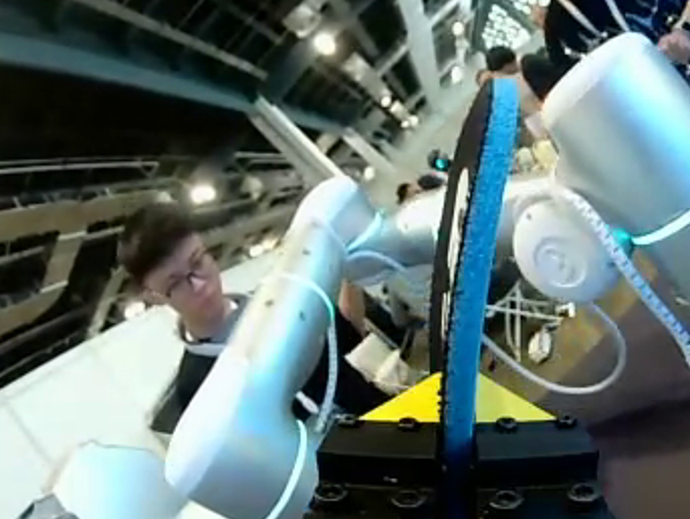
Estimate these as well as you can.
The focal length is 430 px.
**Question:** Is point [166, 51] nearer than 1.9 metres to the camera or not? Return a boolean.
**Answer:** False

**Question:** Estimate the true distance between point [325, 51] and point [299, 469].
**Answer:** About 6.72 metres.

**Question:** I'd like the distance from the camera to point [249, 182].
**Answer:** About 7.27 metres.

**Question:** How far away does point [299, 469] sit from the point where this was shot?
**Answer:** About 0.34 metres.

